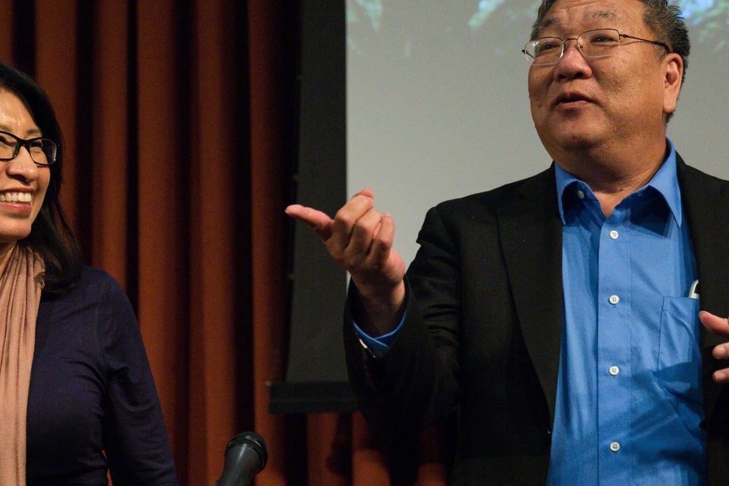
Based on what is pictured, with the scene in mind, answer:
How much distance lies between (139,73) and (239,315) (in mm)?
659

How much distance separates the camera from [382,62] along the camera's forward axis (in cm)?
314

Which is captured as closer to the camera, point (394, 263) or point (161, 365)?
point (394, 263)

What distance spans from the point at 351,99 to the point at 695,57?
0.80m

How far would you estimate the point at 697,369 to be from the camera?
6.22 feet

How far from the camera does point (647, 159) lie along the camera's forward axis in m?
2.09

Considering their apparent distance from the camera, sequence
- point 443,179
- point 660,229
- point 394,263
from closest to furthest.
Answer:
1. point 394,263
2. point 660,229
3. point 443,179

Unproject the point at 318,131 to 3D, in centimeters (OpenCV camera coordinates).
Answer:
(-11, -26, 310)

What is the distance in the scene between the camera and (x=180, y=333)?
3237 mm

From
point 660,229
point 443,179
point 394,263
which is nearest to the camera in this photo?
point 394,263

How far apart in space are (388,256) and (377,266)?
2 cm

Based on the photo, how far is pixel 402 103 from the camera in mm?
3123

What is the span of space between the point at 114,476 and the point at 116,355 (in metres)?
0.20

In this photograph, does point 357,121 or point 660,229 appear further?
point 357,121

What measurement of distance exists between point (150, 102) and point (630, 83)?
1.55m

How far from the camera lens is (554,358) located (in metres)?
1.89

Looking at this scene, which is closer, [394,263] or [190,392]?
[394,263]

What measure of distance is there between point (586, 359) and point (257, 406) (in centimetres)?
140

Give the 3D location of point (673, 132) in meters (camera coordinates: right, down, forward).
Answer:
(0.71, -0.25, 3.06)

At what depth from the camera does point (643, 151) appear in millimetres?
2078

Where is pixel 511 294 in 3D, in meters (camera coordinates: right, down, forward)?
(0.22, 0.08, 1.97)

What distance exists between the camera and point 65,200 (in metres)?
3.31

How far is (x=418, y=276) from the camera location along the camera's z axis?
2.06 meters
